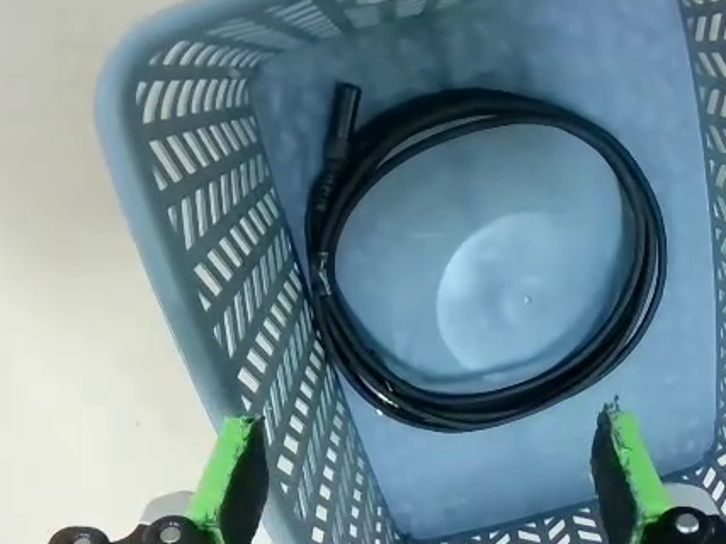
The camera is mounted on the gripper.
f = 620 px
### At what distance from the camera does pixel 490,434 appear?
Looks like 316 mm.

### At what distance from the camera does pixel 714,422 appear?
Looks like 313 mm.

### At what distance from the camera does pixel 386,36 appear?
Looks like 248 mm.

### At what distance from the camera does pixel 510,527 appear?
Looks like 332 mm.

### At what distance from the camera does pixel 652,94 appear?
Looks like 250 mm.

